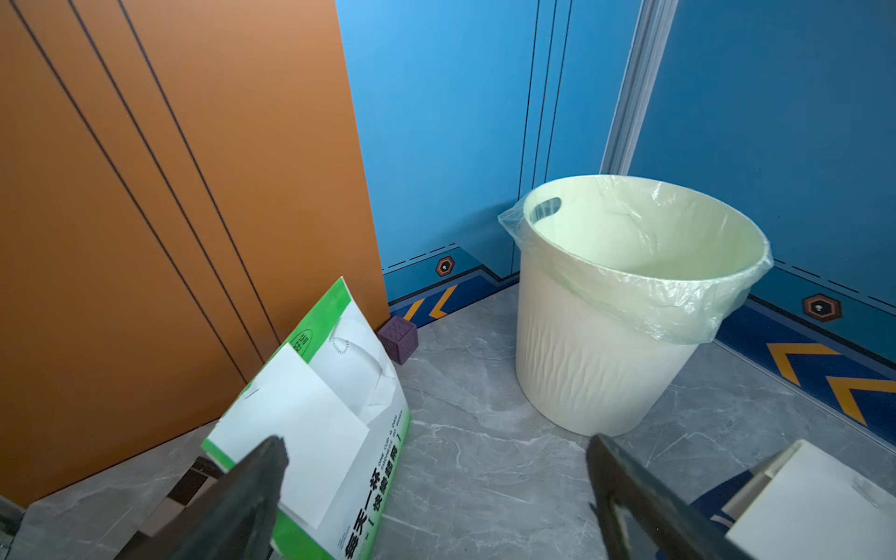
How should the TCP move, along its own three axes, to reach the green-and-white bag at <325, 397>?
The hand-frame displacement from the fingertips to the green-and-white bag at <325, 397> is 111 mm to the left, 151 mm down and 162 mm forward.
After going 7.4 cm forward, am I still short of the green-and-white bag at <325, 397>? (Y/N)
Y.
